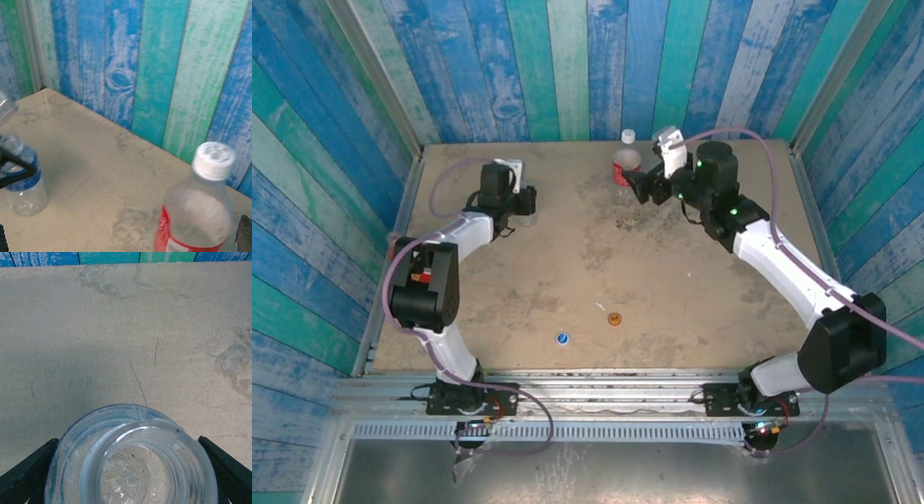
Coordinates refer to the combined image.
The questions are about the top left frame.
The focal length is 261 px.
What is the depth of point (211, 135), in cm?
51.2
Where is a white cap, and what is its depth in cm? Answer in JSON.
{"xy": [215, 160], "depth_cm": 20.2}
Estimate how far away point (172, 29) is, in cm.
46.7
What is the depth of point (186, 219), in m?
0.255
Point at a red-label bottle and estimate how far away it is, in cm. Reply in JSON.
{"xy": [193, 234], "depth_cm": 24.5}
